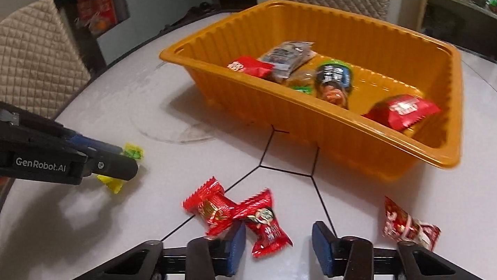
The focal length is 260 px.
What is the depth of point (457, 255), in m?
0.159
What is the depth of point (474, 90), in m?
0.302
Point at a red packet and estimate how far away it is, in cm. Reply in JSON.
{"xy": [256, 210], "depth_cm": 16.5}
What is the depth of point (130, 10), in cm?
166.4
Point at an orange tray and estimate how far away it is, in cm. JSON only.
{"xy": [394, 60], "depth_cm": 28.8}
